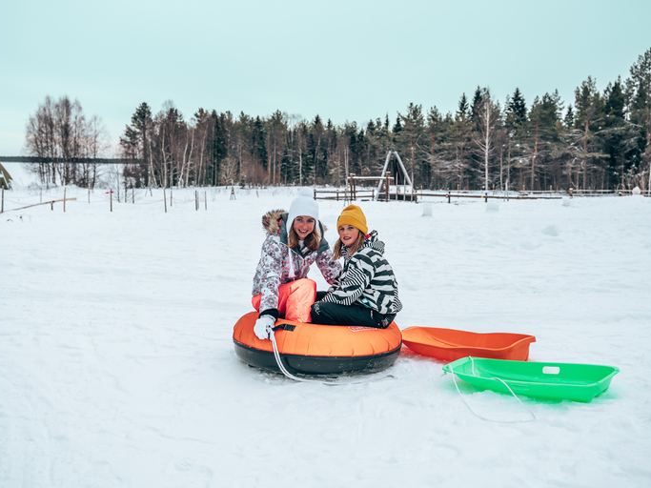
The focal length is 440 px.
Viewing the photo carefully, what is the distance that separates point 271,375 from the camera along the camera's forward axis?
3.44 metres

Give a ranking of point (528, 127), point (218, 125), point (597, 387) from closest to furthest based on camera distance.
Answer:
1. point (597, 387)
2. point (528, 127)
3. point (218, 125)

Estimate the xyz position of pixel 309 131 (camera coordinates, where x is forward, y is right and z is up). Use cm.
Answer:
(5437, -202, 1388)

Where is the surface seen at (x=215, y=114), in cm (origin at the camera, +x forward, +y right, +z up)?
(4748, -1185, 1394)

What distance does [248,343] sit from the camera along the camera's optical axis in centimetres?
336

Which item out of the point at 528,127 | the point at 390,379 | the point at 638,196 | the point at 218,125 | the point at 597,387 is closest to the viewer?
the point at 597,387

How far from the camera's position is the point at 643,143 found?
3194 cm

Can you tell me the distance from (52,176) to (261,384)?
39835mm

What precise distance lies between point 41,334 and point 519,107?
1979 inches

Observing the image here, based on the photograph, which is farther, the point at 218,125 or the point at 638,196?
the point at 218,125

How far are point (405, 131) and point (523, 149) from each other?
1042 cm

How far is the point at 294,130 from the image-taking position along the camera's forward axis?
5666 cm

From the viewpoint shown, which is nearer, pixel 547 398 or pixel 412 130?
pixel 547 398

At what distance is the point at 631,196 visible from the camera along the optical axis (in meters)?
19.5

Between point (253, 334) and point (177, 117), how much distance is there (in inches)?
1523

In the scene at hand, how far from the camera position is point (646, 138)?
1228 inches

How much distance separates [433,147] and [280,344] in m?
40.1

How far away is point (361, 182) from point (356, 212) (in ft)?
158

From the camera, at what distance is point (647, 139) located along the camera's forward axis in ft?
97.8

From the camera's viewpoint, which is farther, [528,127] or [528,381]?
[528,127]

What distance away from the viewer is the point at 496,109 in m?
33.7

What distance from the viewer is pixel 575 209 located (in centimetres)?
1654

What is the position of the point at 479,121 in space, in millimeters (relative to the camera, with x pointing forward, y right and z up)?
(40618, 13984, 11114)
